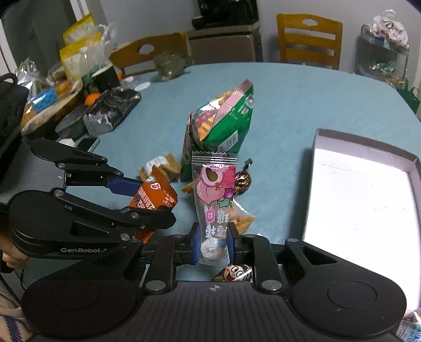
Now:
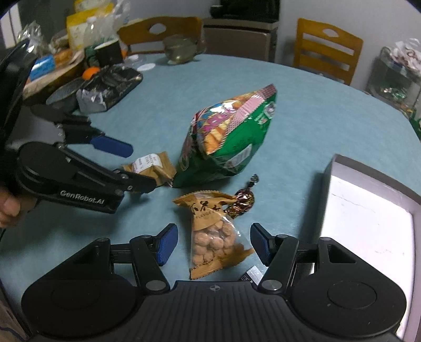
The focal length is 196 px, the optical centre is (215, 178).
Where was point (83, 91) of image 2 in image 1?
[89, 115]
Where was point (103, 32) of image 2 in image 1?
[96, 59]
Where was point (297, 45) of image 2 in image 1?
[281, 40]
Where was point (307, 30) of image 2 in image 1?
[288, 24]
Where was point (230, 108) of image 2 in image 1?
[216, 105]
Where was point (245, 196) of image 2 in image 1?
[242, 177]
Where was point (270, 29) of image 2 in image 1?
[252, 30]
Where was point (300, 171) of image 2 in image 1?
[290, 151]
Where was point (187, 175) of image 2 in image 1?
[191, 167]
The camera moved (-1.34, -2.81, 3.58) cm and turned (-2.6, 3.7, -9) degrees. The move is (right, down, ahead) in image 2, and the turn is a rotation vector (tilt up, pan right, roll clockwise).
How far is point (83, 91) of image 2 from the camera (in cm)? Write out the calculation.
Match in image 1: (89, 115)
Lens distortion: too large to triangulate
Depth ≈ 32.6 cm
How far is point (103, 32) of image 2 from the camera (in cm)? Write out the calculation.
Match in image 1: (96, 59)
Lens distortion: too large to triangulate
Depth ≈ 44.4 cm
